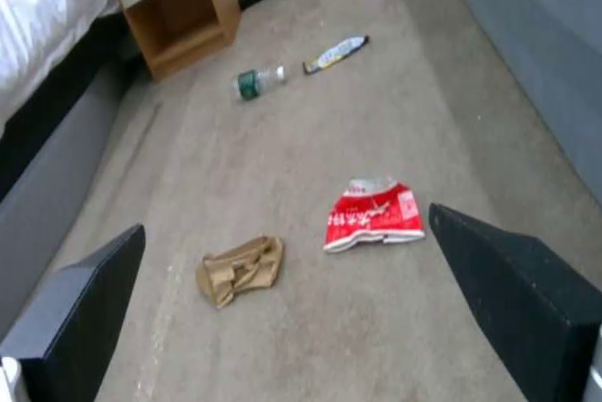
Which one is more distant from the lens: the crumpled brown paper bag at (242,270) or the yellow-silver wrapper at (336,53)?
The yellow-silver wrapper is the farther one.
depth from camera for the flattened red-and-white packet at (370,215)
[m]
Looks like 0.625 m.
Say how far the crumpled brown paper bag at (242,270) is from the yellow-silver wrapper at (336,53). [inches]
They're about 24.9 in apart.
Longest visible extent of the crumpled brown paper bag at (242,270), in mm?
171 mm or so.
